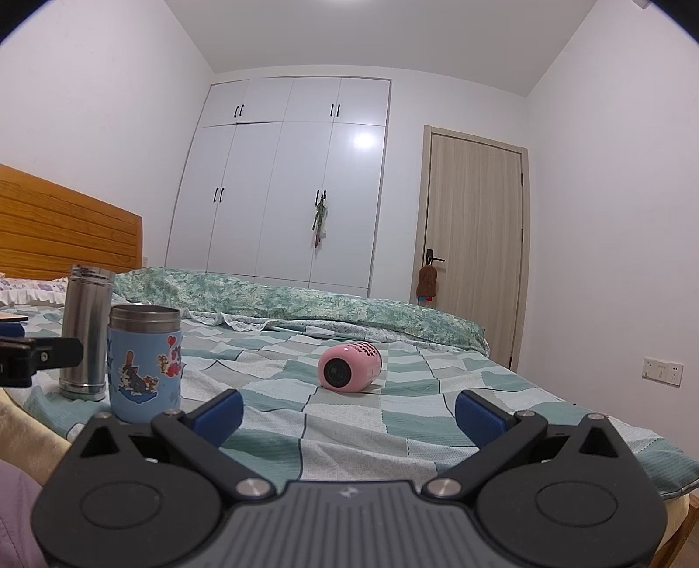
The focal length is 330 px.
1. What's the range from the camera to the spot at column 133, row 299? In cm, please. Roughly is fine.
118 centimetres.
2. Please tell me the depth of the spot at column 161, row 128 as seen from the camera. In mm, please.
1959 millimetres.
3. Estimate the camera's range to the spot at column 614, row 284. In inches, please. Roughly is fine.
51 inches.
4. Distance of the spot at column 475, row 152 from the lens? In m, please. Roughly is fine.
2.29 metres.
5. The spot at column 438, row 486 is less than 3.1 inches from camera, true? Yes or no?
Yes.
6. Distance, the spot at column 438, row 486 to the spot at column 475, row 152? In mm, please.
2802 millimetres.
